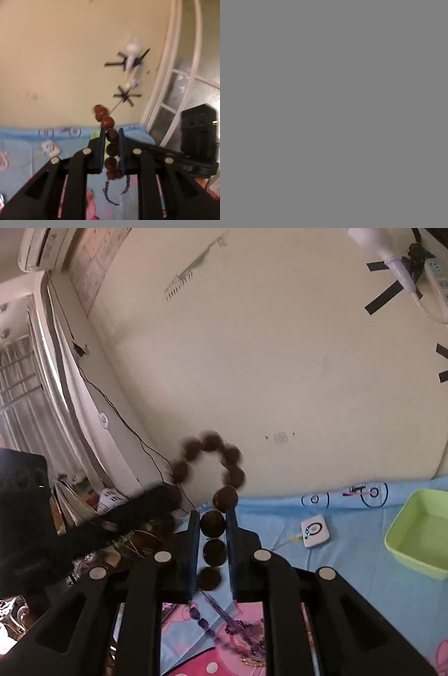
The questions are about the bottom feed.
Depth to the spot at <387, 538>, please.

around 28.9 cm

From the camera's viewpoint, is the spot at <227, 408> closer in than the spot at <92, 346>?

yes

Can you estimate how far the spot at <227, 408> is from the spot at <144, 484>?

around 48.8 cm

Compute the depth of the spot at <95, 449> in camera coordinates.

around 95.0 cm

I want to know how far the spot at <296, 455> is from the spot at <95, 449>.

around 94.9 cm

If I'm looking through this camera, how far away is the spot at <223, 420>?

around 59.4 cm

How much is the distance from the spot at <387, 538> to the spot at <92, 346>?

around 118.5 cm

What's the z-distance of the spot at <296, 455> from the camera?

around 50.8 cm

